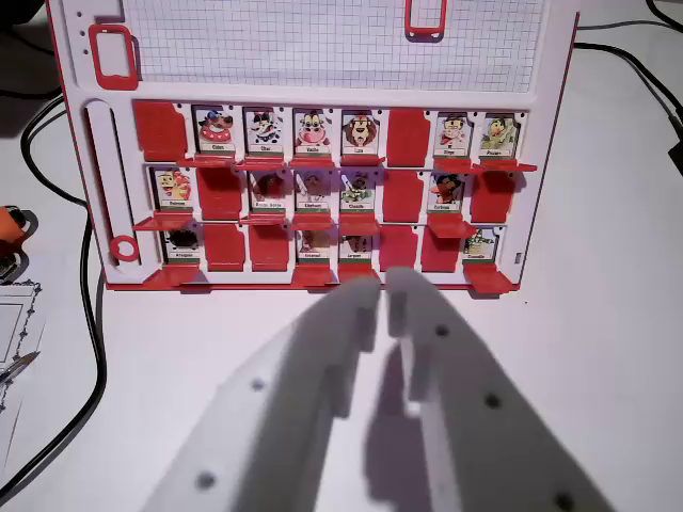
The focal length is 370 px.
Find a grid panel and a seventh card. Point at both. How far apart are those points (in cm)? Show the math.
Grid panel: at (320, 43), depth ≈ 22.2 cm
Seventh card: at (455, 133), depth ≈ 24.9 cm
Gap across the image ≈ 10.0 cm
Depth gap = 24.9 - 22.2 = 2.7 cm
Total distance = √(gap across the image² + depth gap²) = √(10.0² + 2.7²) = 10.4 cm
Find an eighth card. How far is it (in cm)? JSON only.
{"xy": [498, 133], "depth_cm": 25.0}
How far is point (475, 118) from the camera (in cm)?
24.1
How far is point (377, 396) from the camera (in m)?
0.251
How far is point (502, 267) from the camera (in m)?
0.280
